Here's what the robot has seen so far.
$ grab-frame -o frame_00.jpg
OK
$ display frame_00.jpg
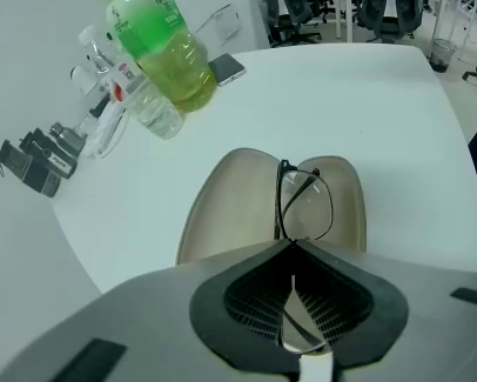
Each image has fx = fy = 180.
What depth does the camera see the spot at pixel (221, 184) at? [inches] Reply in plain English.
Looks like 6.8 inches.

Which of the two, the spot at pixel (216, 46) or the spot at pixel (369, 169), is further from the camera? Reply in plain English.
The spot at pixel (216, 46) is further.

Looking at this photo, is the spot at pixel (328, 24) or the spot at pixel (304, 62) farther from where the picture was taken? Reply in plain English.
The spot at pixel (328, 24), I'd say.

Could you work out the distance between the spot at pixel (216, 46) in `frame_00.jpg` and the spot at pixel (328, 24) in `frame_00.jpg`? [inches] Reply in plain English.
It's about 80.9 inches.

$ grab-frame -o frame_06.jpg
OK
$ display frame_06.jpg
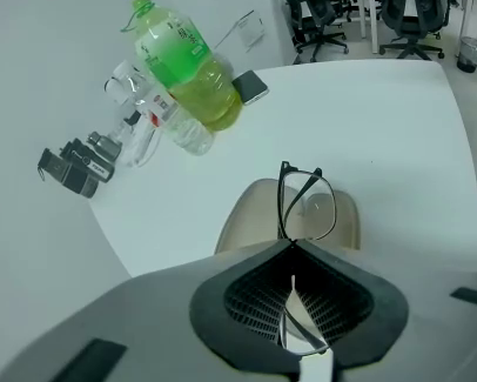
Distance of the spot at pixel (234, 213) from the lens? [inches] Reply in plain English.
Close to 8.1 inches.

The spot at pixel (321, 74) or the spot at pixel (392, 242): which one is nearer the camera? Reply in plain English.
The spot at pixel (392, 242) is nearer the lens.

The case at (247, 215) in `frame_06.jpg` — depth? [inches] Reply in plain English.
About 8.4 inches from the camera.

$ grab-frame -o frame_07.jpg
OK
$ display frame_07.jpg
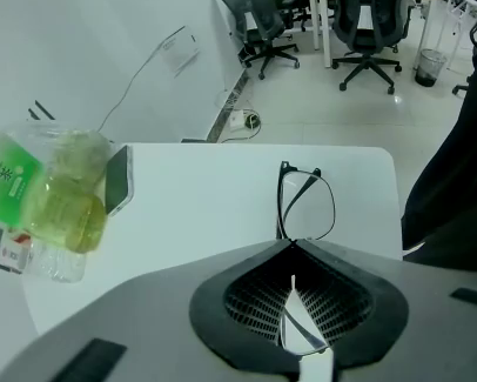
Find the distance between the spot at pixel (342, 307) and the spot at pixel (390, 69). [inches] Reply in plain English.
About 74.3 inches, straight-line.

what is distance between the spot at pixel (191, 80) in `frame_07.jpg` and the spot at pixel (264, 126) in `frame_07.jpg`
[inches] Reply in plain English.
It comes to 24.4 inches.

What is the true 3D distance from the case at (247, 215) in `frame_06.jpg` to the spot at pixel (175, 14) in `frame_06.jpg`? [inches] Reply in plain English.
Somewhere around 13.1 inches.

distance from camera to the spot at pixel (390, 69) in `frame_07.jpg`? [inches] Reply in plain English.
Its depth is about 36.8 inches.

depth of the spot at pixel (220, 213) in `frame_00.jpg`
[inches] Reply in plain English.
I'd say 6.8 inches.

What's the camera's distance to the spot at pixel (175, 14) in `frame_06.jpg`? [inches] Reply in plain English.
Roughly 8.2 inches.

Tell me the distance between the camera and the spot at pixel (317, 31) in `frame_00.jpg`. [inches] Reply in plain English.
Looks like 62.2 inches.

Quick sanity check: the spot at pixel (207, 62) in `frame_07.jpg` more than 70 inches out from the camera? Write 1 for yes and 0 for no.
0

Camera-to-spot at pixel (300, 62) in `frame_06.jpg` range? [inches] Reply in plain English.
That's 60.1 inches.

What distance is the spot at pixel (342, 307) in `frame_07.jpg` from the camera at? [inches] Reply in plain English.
Roughly 2.7 inches.

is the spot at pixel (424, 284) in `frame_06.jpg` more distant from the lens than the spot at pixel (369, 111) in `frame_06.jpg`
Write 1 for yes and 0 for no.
0

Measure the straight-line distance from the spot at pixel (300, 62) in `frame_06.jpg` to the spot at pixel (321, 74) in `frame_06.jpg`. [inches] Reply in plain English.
That's roughly 68.5 inches.

